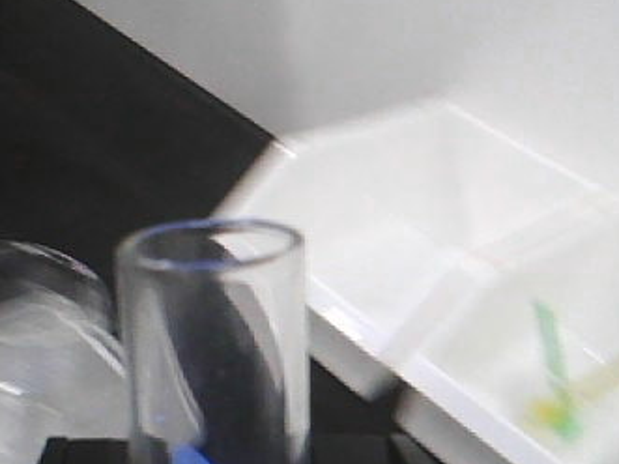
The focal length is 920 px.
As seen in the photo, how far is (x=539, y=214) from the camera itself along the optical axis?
711 millimetres

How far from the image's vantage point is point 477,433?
0.53 metres

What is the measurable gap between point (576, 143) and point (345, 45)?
21.8 cm

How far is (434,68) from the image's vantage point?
751 mm

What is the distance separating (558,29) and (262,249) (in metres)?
0.62

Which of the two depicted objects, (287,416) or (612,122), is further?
(612,122)

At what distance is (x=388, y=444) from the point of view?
4.17 inches

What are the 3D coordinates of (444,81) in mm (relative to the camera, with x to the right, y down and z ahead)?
(105, -118, 748)

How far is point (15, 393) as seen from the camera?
1.738ft

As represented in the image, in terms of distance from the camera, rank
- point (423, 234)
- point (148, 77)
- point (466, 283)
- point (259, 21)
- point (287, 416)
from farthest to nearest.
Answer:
1. point (148, 77)
2. point (259, 21)
3. point (423, 234)
4. point (466, 283)
5. point (287, 416)

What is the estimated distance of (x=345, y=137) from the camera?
0.67 metres

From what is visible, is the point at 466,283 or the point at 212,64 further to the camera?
the point at 212,64

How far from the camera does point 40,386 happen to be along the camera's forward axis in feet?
1.77

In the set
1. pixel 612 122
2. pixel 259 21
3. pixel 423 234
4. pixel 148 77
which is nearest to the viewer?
pixel 612 122

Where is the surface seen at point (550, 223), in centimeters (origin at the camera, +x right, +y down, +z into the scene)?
(17.4, -0.6, 69.5)

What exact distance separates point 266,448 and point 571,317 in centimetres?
62.8

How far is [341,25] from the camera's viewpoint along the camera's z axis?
80.0 centimetres

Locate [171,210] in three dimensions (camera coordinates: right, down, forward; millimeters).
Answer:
(-114, -18, 754)

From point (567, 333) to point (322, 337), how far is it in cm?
21.1

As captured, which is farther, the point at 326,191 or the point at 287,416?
the point at 326,191

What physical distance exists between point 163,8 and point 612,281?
0.51 metres

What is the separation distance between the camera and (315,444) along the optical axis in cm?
10.2

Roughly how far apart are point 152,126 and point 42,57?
0.16 meters
